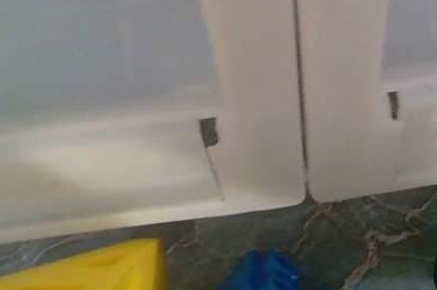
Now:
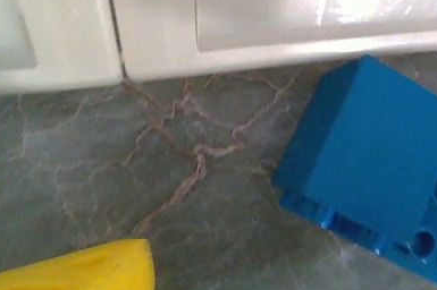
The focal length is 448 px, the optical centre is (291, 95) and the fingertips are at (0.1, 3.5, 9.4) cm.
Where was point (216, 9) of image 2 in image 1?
[418, 133]
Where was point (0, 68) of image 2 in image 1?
[187, 201]
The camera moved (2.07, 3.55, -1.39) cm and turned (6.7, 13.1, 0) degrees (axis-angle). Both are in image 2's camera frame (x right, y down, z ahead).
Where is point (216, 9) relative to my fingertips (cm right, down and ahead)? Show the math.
In image 1: (418, 133)
Lens distortion: small
With the camera's turn undone = (418, 133) rotated by (-6.7, -13.1, 0) degrees = (313, 184)
Disparity in y = 184 − 9 = 175 px
Pixels from centre = 184 − 95 = 89 px
Depth = (focal length × move down − pixels from centre × move ahead) / disparity = (448 × 3.55 − 89 × (-1.39)) / 175 = (1590.4 − (-123.71)) / 175 = 1714.11 / 175 = 9.8 cm
Right of the camera = (x − centre x) × depth / focal length = (216 − 291) × 9.8 / 448 = -1.6 cm
Down from the camera = (y − centre y) × depth / focal length = (9 − 95) × 9.8 / 448 = -1.9 cm
From the fingertips = (right, down, depth) − fingertips = (-1.6, -1.9, 9.8) − (0.1, 3.5, 9.4) = (-1.7, -5.4, 0.4) cm
Would closing now pinch that exact spot? no
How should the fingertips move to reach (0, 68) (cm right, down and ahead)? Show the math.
In image 1: (187, 201)
Lens distortion: small
With the camera's turn undone = (187, 201) rotated by (-6.7, -13.1, 0) degrees = (64, 270)
Disparity in y = 270 − 68 = 202 px
Pixels from centre = 270 − 95 = 175 px
Depth = (focal length × move down − pixels from centre × move ahead) / disparity = (448 × 3.55 − 175 × (-1.39)) / 202 = (1590.4 − (-243.25)) / 202 = 1833.65 / 202 = 9.1 cm
Right of the camera = (x − centre x) × depth / focal length = (0 − 291) × 9.1 / 448 = -5.9 cm
Down from the camera = (y − centre y) × depth / focal length = (68 − 95) × 9.1 / 448 = -0.5 cm
From the fingertips = (right, down, depth) − fingertips = (-5.9, -0.5, 9.1) − (0.1, 3.5, 9.4) = (-6.0, -4.0, -0.3) cm
Would closing now pinch that exact spot? no
